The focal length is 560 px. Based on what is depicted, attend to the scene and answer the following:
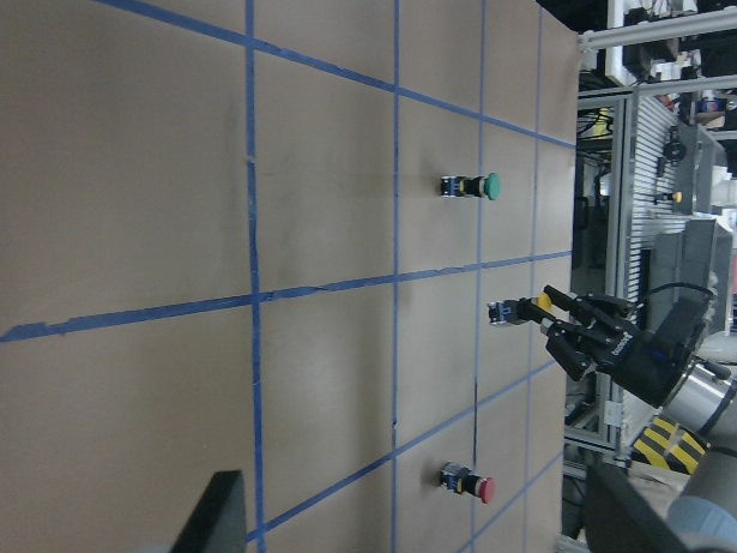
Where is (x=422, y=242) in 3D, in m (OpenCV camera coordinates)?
(0.076, -0.047, 0.779)

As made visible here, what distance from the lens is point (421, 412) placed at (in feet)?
2.664

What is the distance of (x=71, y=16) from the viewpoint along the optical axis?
389 millimetres

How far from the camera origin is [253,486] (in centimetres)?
56.3

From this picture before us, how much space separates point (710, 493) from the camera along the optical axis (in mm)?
542

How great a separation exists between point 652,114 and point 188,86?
184.7 cm

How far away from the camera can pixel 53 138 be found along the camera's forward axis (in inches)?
15.22

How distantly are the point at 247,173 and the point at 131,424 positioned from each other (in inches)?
9.55

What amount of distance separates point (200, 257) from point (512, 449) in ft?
2.742

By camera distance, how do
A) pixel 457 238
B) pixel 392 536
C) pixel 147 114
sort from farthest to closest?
pixel 457 238
pixel 392 536
pixel 147 114

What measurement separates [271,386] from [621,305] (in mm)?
441

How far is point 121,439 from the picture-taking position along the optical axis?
444 mm

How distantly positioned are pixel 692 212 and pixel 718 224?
1.208ft

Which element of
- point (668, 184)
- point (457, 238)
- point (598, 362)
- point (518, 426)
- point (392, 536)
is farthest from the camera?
point (668, 184)

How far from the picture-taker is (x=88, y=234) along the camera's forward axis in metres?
0.411

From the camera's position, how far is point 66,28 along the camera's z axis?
1.271 feet

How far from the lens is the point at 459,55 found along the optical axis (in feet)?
2.696

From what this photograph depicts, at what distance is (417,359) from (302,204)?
1.043 feet

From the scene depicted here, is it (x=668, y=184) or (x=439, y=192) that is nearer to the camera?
(x=439, y=192)

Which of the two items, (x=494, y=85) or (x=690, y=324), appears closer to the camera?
(x=690, y=324)

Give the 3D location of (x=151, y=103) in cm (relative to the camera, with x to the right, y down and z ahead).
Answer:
(-17.3, -13.7, 44.2)

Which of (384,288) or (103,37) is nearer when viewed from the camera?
(103,37)

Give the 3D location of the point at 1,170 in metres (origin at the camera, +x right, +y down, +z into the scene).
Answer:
(-0.240, -0.069, 0.363)
